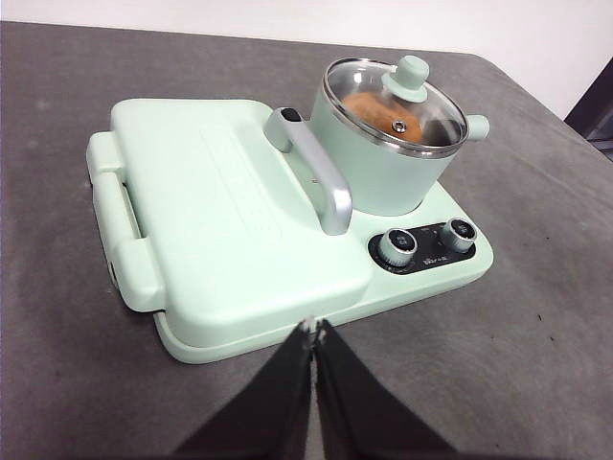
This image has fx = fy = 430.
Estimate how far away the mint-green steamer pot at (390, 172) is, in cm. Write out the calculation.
Physical span: about 15.4 cm
Edge pixels: (327, 71), (436, 179)
Span in pixels = sqrt((436 - 327)^2 + (179 - 71)^2) = 153 px
Distance = focal length * physical span / span in pixels = 430 * 15.4 / 153 = 43.3 cm
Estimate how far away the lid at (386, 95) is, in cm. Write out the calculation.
Physical span: about 15.4 cm
Edge pixels: (327, 72), (467, 128)
Span in pixels = sqrt((467 - 327)^2 + (128 - 72)^2) = 151 px
Distance = focal length * physical span / span in pixels = 430 * 15.4 / 151 = 43.9 cm
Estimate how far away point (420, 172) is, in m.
0.414
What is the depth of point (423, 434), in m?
0.070
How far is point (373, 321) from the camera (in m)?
0.428
